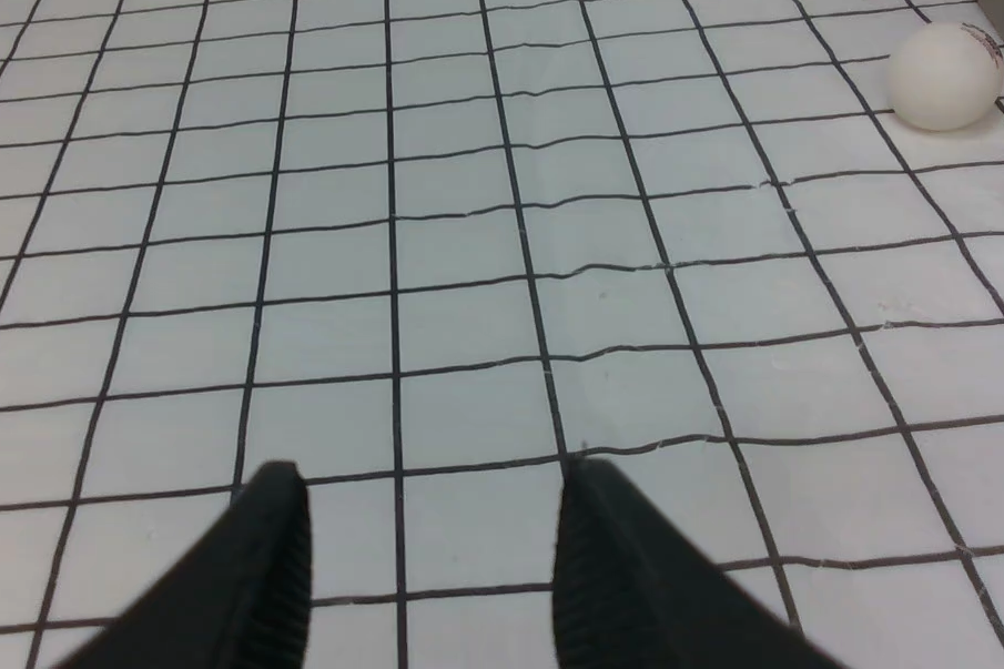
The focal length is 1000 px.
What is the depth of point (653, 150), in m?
0.40
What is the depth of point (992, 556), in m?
0.26
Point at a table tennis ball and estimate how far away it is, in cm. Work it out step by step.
Pixel: (946, 62)
Edges: (945, 22), (945, 130)
Size in pixels = 130 - 22 = 108 px
True size ≈ 3.9 cm
Distance = focal length * true size / size in pixels = 1000 * 3.9 / 108 = 36.1 cm
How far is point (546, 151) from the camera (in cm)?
40.4
